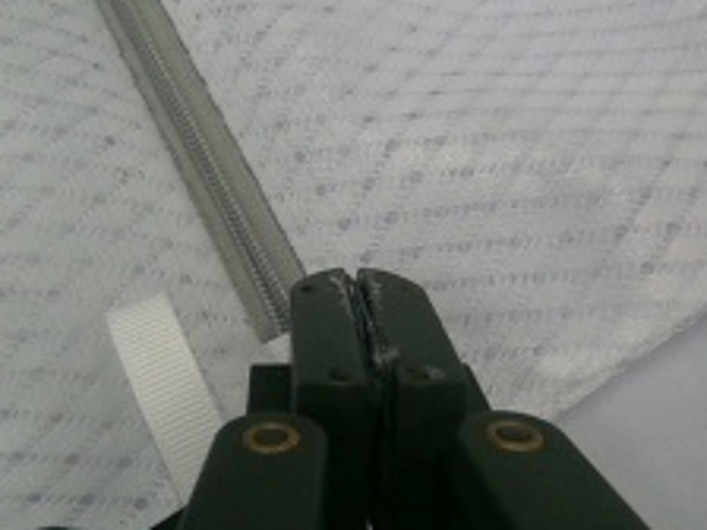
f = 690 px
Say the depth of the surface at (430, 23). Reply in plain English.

Looking through the camera, the surface at (430, 23) is about 5.8 inches away.

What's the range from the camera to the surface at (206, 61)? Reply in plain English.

The surface at (206, 61) sits 5.6 inches from the camera.

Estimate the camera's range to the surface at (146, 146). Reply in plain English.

The estimated depth of the surface at (146, 146) from the camera is 5.0 inches.

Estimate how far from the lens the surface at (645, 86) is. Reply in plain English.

The picture puts the surface at (645, 86) at a depth of 5.2 inches.

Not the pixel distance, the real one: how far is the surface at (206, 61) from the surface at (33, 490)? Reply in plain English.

The distance separating the surface at (206, 61) and the surface at (33, 490) is roughly 3.6 inches.

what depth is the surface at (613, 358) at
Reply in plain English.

The distance between the lens and the surface at (613, 358) is 4.4 inches.

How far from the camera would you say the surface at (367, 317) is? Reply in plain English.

Relative to the camera, the surface at (367, 317) sits at a depth of 3.4 inches.

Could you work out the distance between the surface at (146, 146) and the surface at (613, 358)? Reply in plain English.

The estimated distance from the surface at (613, 358) to the surface at (146, 146) is 3.5 inches.

